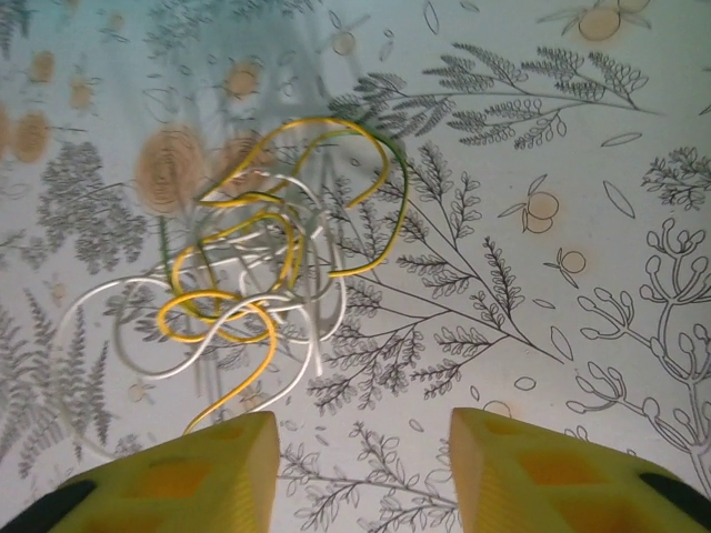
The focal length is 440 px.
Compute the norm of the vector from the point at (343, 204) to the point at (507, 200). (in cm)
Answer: About 5.9 cm, straight-line.
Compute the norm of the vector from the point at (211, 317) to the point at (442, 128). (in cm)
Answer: About 11.9 cm, straight-line.
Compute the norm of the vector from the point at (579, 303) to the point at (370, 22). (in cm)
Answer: About 12.7 cm, straight-line.
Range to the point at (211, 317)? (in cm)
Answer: I'd say 18.3 cm.
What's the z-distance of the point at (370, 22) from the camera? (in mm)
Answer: About 166 mm from the camera.
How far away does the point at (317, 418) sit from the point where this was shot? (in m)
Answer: Its depth is about 0.165 m.
